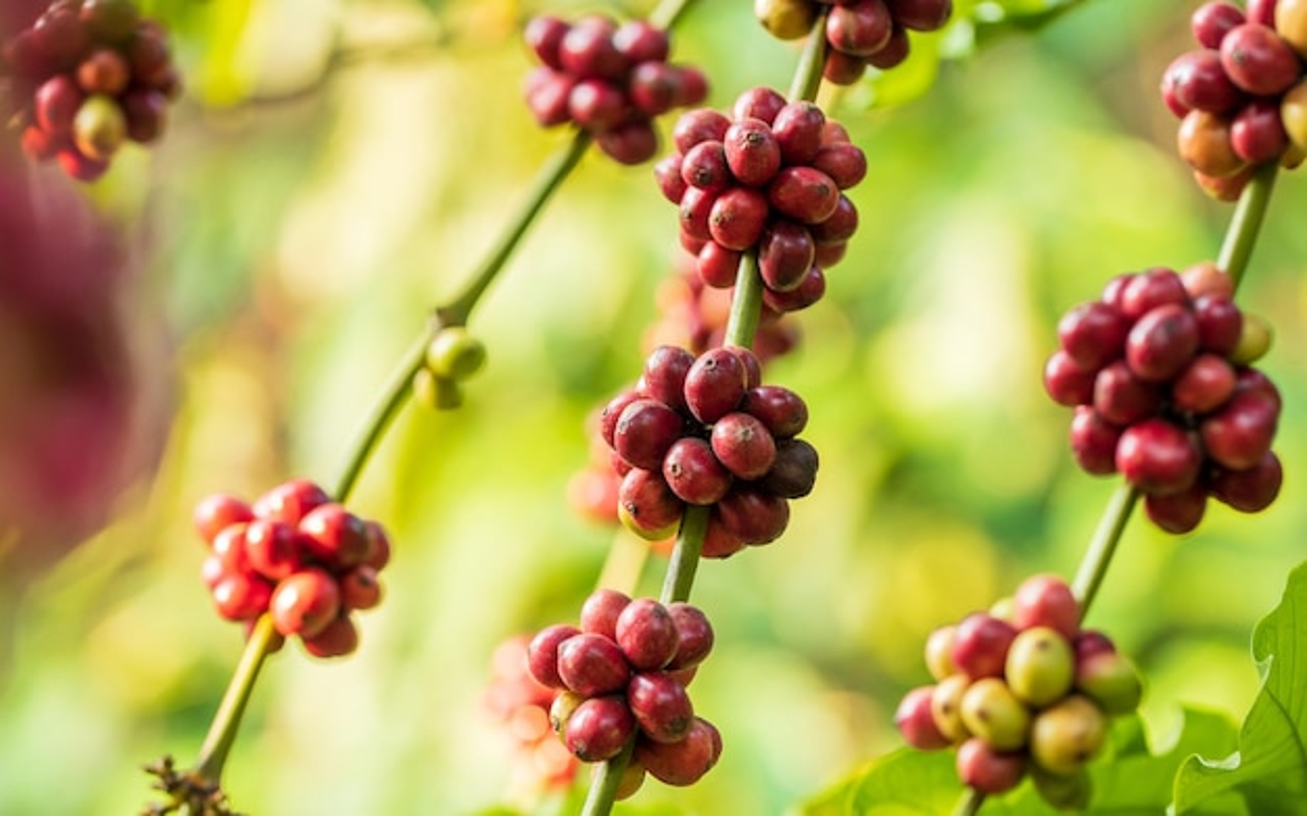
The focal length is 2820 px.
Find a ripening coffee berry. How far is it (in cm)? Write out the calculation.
Position in the image: (1067, 735)
Endpoints: (1038, 764), (1097, 706)
Size in the image = √((1097 - 1038)² + (764 - 706)²) = 83 px
True size ≈ 1.4 cm
Distance = focal length · true size / size in the image = 2820 · 1.4 / 83 = 47.6 cm
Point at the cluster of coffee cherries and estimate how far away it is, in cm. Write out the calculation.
Position in the image: (1170, 393)
Endpoints: (1111, 282), (1245, 512)
Size in the image = √((1245 - 1111)² + (512 - 282)²) = 266 px
True size ≈ 4.5 cm
Distance = focal length · true size / size in the image = 2820 · 4.5 / 266 = 47.7 cm
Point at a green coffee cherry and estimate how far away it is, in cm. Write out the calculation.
Position in the image: (1040, 666)
Endpoints: (1040, 627), (1040, 706)
Size in the image = 706 - 627 = 79 px
True size ≈ 1.3 cm
Distance = focal length · true size / size in the image = 2820 · 1.3 / 79 = 46.4 cm
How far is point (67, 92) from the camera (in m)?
0.601
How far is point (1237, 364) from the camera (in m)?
0.479
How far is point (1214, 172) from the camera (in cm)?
50.6
